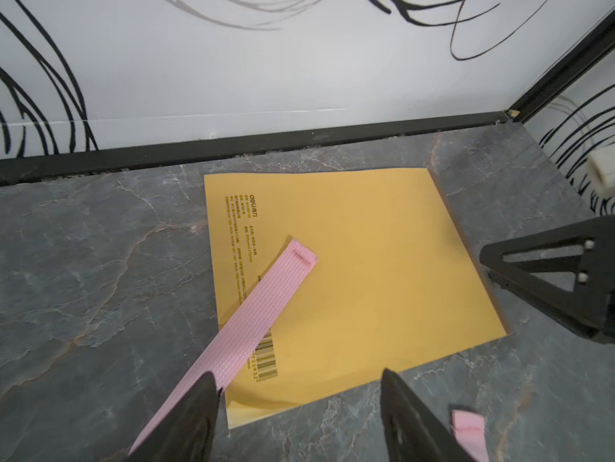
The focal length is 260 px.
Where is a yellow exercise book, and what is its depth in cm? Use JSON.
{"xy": [353, 272], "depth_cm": 22.2}
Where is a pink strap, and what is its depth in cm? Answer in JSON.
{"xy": [265, 299], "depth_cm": 19.2}
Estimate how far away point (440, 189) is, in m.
0.30
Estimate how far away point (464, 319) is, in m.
0.23
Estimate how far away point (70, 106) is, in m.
0.20
